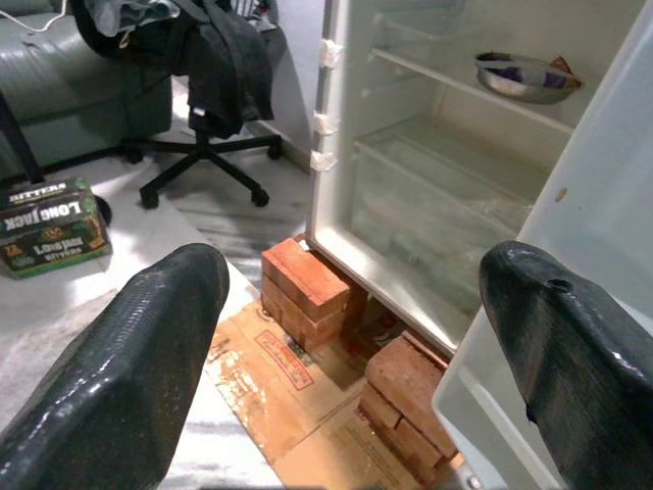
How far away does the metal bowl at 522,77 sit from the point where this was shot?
About 58.6cm from the camera.
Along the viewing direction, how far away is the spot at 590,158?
Close to 34.7cm.
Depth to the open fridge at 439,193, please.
Maybe 72.9cm.
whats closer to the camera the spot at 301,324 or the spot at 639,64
The spot at 639,64 is nearer the lens.
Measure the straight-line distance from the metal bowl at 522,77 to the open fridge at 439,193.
That's roughly 22.3cm.
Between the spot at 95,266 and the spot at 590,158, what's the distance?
Somewhere around 116.1cm.
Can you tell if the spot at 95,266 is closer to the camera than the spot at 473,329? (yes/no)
no
